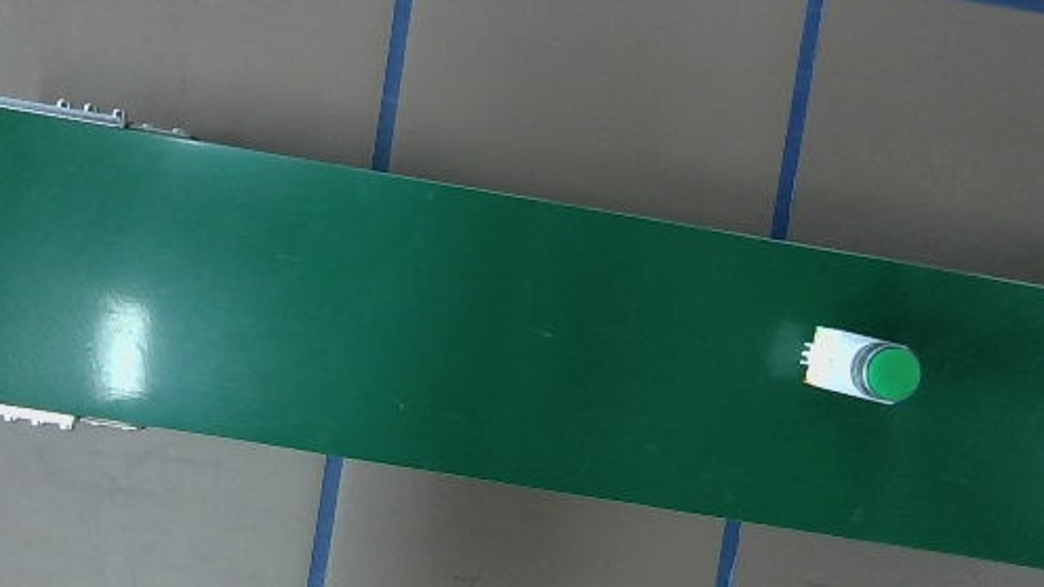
Question: Looking at this picture, how long is the button in inches?
Answer: ~2.4 inches

Question: Does the button measure wider than 2 inches across?
Answer: No

